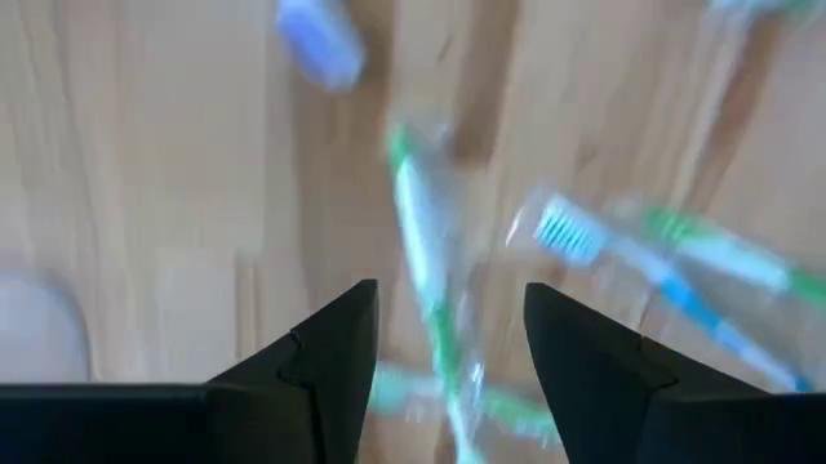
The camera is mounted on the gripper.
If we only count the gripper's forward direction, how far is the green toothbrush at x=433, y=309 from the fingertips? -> about 6.5 cm
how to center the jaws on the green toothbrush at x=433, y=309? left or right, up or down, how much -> left by 0.3 cm; down by 3.8 cm
